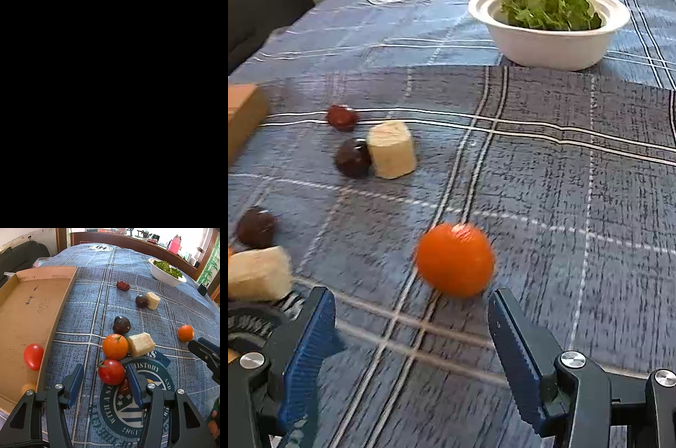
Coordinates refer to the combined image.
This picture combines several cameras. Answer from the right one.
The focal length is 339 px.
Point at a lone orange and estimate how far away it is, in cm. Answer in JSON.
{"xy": [455, 258], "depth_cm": 14.3}
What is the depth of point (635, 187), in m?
0.173
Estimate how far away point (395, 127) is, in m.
0.222
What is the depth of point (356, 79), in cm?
30.9
